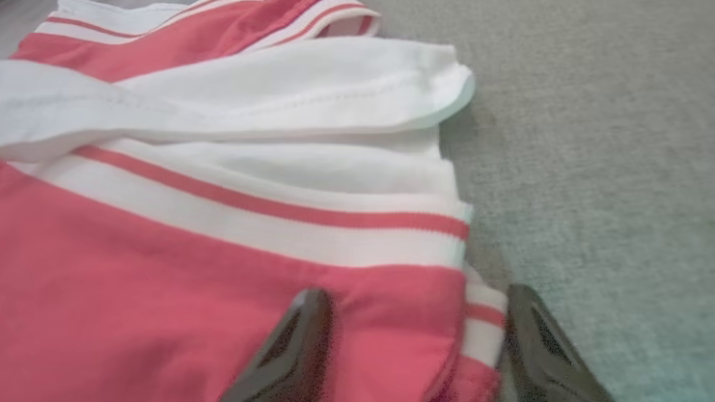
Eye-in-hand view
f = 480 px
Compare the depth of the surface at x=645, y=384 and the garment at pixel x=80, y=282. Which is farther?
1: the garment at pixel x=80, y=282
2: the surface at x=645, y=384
1
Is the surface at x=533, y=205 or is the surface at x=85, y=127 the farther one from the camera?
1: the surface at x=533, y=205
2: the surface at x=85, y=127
2
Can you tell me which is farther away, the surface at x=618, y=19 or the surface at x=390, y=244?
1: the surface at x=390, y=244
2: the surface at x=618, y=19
2
